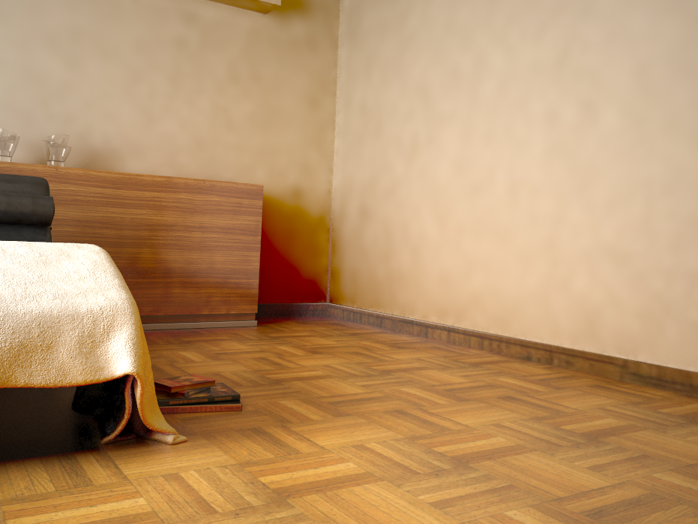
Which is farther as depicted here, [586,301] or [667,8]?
[586,301]

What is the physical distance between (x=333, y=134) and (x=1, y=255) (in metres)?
3.41

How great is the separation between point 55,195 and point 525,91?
8.43 ft

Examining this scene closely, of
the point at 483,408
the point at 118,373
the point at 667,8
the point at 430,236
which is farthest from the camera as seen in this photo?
the point at 430,236

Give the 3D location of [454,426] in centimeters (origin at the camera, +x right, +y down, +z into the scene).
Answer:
(32, 50, 209)

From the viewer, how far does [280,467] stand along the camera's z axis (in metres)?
1.66

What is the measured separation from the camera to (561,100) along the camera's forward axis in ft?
10.6

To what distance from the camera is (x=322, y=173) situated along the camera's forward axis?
4943 mm

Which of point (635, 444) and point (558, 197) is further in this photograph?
point (558, 197)

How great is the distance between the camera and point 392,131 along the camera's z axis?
4.38 meters

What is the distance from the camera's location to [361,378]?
2758mm

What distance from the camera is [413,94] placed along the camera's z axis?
4.20 metres

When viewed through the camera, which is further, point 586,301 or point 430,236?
point 430,236

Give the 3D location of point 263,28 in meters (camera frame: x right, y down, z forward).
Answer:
(-0.61, -1.67, 4.62)

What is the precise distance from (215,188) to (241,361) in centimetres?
139

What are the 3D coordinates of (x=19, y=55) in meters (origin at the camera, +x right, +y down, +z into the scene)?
(-1.94, -1.21, 3.79)

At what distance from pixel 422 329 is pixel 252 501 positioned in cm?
273

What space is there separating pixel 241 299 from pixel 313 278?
894 millimetres

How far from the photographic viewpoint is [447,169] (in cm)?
392

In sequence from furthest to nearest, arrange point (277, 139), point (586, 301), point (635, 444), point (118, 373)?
point (277, 139), point (586, 301), point (635, 444), point (118, 373)

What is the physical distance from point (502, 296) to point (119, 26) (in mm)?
2870

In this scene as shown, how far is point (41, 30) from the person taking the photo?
384cm

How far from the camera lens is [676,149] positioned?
2.74m
